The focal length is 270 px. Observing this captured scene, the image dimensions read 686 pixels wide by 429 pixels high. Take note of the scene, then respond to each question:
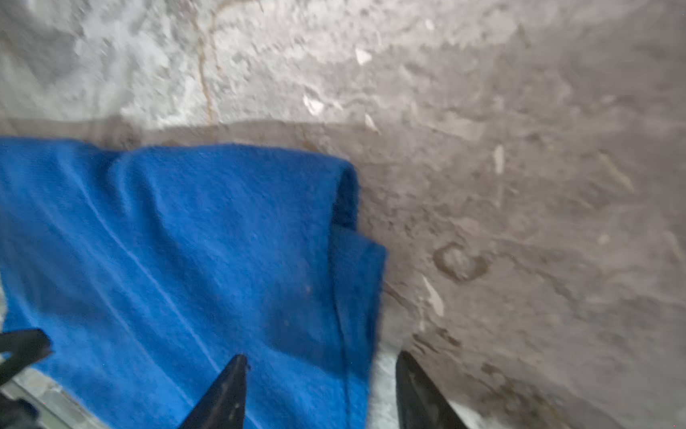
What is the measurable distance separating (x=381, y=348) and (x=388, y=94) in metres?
0.08

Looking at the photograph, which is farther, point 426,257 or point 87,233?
point 87,233

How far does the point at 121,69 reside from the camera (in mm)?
109

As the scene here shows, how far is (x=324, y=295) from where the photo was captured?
9.2 centimetres

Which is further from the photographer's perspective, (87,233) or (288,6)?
(87,233)

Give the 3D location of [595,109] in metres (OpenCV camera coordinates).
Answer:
(0.056, -0.022, 0.065)

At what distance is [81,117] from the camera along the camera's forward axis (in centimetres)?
12.5

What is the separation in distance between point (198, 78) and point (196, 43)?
0.036ft

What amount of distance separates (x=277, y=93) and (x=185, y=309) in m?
0.09

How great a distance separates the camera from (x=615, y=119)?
6.5 centimetres

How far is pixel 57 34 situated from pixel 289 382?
0.18m

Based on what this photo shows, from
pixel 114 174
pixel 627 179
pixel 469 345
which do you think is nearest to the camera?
pixel 627 179

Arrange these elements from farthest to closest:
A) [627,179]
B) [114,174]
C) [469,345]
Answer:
[114,174]
[469,345]
[627,179]

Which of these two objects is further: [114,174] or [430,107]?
[114,174]

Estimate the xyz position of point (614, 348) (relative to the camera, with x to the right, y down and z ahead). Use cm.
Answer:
(6.9, 3.2, 7.6)

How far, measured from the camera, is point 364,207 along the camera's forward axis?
8.8cm

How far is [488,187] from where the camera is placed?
76 mm

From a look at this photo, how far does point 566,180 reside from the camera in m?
0.07

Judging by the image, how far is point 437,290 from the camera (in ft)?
0.28

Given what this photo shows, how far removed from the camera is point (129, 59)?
0.348ft

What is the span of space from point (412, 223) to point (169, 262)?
0.10 metres

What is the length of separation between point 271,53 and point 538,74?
0.07 meters

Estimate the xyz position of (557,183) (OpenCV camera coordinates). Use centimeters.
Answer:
(5.2, -0.7, 7.1)
